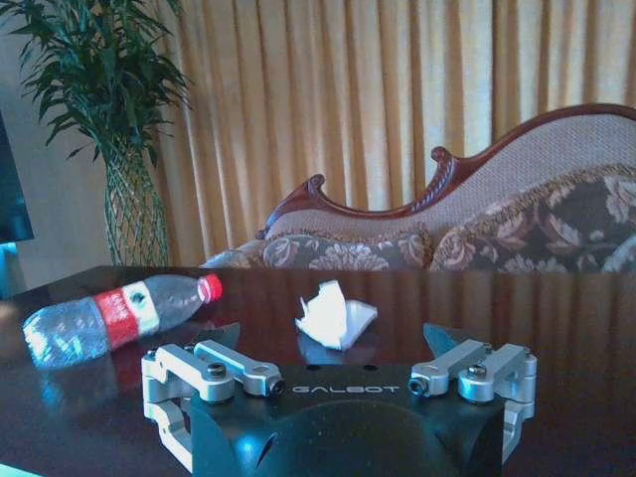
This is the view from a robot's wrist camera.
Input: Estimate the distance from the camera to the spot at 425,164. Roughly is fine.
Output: I'd estimate 2.2 meters.
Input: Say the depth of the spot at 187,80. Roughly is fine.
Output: About 2.6 meters from the camera.
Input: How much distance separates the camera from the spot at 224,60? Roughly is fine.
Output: I'd estimate 2.4 meters.
